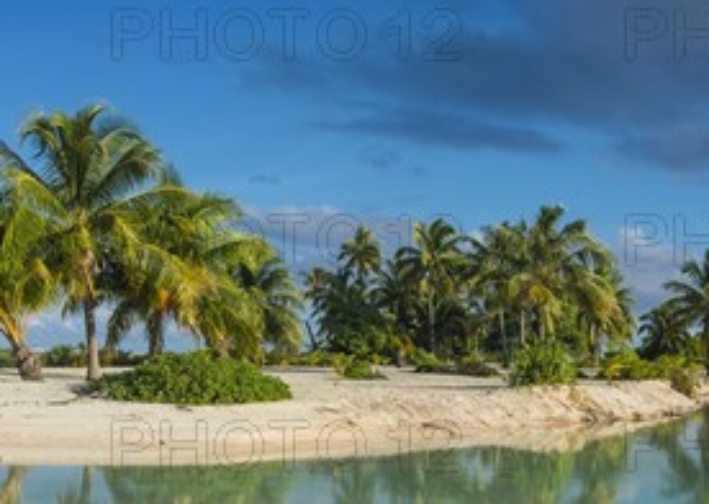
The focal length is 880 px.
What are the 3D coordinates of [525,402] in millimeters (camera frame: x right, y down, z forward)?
(6176, 5454, 31480)

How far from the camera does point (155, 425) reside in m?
21.8

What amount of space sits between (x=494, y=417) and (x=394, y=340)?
2315 centimetres

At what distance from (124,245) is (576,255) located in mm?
27103

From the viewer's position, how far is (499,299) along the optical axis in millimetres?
49110

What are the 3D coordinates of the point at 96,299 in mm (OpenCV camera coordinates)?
(-8946, 1700, 30732)

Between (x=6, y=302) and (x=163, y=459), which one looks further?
(x=6, y=302)

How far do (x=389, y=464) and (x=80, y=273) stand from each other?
1433cm

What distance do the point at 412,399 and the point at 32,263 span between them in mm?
13226

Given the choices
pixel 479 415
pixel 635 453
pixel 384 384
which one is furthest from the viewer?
pixel 384 384

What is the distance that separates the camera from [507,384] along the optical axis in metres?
36.4

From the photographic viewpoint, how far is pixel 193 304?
30339 mm

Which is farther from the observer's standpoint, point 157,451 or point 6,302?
point 6,302

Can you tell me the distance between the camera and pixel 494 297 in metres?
50.0

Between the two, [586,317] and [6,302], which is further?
[586,317]

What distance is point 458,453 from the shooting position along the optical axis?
74.5 feet

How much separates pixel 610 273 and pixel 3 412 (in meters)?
41.4

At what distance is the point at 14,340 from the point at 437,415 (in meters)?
14.6

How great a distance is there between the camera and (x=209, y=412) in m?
23.9

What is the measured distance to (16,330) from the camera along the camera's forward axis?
2994 cm

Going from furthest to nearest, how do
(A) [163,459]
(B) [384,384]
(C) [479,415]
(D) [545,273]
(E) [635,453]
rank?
1. (D) [545,273]
2. (B) [384,384]
3. (C) [479,415]
4. (E) [635,453]
5. (A) [163,459]

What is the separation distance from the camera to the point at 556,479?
60.7ft

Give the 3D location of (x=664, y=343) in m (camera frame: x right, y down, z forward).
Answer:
(21.14, 6.29, 59.83)
